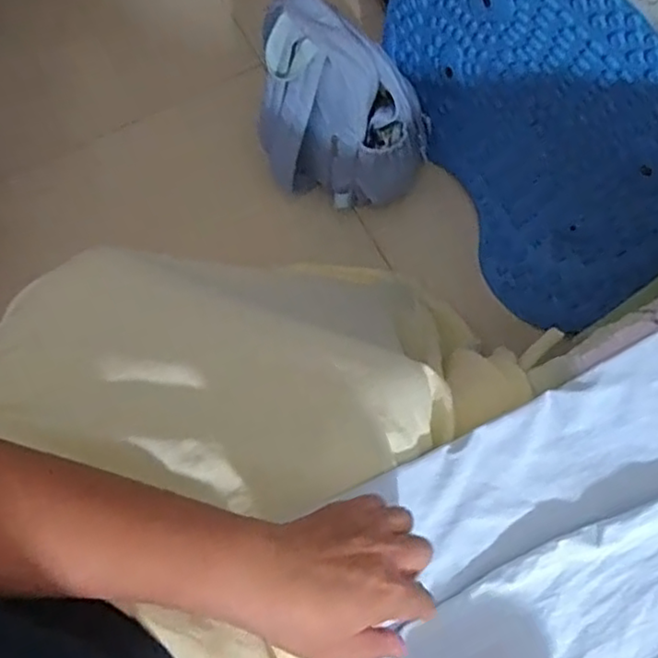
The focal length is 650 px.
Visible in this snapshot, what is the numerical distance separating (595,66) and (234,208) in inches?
32.39

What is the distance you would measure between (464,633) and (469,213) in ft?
2.654

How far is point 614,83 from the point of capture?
82.3 centimetres

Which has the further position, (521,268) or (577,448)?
(521,268)

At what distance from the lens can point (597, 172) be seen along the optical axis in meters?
0.930

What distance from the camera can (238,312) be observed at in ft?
1.878

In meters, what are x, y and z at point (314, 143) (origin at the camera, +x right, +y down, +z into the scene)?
(-0.018, -0.289, 1.011)

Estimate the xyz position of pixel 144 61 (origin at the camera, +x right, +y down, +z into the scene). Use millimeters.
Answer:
(-474, -703, 1743)

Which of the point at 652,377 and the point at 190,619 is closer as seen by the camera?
the point at 190,619

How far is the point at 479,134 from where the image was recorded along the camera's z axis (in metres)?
1.068

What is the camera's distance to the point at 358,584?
0.365 m

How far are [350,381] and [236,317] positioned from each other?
125 millimetres

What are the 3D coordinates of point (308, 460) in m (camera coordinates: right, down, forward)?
(-0.013, 0.094, 0.475)

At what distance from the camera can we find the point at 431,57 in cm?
107.3

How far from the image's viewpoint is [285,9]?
2.988 feet

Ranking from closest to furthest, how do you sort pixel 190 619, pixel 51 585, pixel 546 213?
1. pixel 51 585
2. pixel 190 619
3. pixel 546 213

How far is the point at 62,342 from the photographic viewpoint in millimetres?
553

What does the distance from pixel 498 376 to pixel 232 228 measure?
944 mm

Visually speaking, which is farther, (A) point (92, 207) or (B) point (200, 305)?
(A) point (92, 207)

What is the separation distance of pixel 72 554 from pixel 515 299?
2.939 ft

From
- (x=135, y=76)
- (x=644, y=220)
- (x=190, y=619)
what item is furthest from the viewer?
(x=135, y=76)

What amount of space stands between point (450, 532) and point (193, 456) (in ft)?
0.647

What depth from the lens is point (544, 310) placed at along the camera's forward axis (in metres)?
1.064
